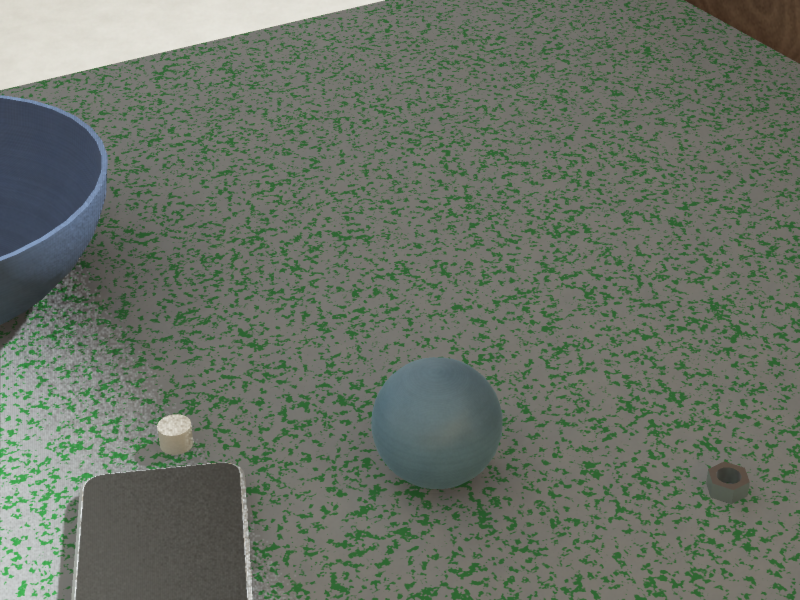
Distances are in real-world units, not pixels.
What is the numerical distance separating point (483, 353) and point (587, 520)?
125mm

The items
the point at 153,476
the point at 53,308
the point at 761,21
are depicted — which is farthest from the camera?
the point at 761,21

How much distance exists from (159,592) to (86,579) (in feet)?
0.10

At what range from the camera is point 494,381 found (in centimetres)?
68.8

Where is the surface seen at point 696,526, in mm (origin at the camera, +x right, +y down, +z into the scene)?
(125, 96, 604)

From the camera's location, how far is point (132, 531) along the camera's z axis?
596 mm

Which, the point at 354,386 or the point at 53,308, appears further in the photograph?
the point at 53,308

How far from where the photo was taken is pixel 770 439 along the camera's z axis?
2.131ft

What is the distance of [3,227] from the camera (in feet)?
2.60

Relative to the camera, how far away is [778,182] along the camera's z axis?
2.747ft

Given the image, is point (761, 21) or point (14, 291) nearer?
point (14, 291)

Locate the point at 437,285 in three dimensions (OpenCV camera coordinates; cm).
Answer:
(2.0, -0.8, 75.6)

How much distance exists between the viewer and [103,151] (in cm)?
73.9

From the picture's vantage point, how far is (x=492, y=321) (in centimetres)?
72.8

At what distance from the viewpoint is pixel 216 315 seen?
2.418ft

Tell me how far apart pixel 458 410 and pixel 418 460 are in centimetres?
2.7

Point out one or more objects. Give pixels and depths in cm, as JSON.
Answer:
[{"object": "ball", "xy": [436, 423], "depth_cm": 59.1}, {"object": "cap", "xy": [175, 434], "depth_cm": 64.2}]

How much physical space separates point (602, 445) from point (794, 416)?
93 millimetres
